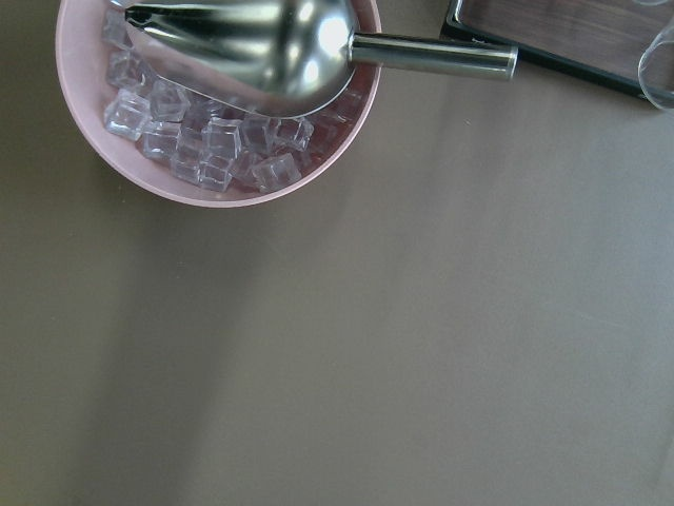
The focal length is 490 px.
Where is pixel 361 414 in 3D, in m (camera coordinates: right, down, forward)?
(0.019, 0.134, 0.399)

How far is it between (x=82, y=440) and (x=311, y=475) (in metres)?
0.186

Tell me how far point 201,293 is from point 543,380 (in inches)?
11.46

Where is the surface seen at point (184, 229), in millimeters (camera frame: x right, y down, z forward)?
(-124, -18, 395)

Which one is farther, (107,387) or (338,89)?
(107,387)

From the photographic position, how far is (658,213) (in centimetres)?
40.9

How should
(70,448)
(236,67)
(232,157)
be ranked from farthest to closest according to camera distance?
(70,448)
(232,157)
(236,67)

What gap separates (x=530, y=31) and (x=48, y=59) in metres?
0.394

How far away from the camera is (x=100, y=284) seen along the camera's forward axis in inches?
15.42

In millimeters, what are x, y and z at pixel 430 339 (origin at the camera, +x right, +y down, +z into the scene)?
(76, 73, 401)

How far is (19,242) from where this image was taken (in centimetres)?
38.9

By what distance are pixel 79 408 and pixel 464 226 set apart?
34.6cm

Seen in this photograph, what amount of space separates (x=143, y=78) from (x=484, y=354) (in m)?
0.333

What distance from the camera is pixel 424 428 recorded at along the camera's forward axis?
401 mm

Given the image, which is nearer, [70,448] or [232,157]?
[232,157]

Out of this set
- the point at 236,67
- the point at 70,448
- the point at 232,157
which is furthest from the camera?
the point at 70,448

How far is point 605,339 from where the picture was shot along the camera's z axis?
407mm

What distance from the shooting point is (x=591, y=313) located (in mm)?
407

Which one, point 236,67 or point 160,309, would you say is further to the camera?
point 160,309

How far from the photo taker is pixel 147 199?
394 mm

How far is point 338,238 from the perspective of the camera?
0.399m

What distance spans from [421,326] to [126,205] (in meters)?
0.259

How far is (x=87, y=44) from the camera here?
12.59 inches
